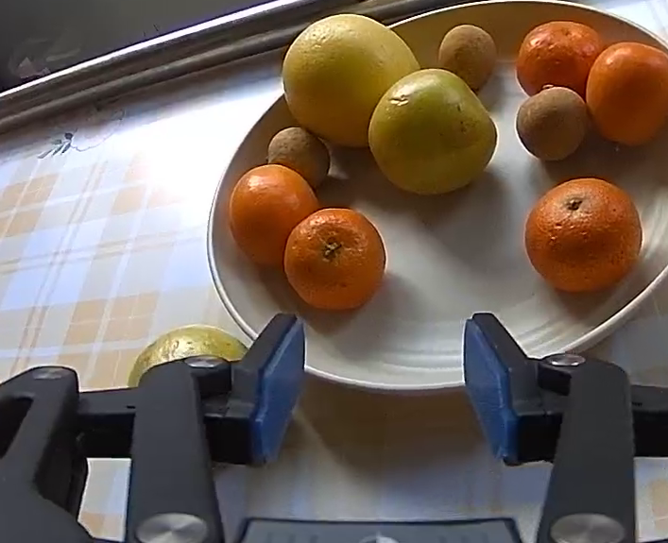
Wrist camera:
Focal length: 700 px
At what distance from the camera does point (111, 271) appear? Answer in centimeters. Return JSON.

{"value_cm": 32.6}

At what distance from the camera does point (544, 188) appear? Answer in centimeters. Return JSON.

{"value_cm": 25.5}

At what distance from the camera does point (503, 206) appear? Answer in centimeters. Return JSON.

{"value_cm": 25.9}

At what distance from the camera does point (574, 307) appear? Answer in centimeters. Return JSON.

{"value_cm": 22.0}

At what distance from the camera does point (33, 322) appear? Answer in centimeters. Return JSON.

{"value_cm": 32.5}

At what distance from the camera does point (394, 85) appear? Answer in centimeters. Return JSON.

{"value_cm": 25.3}

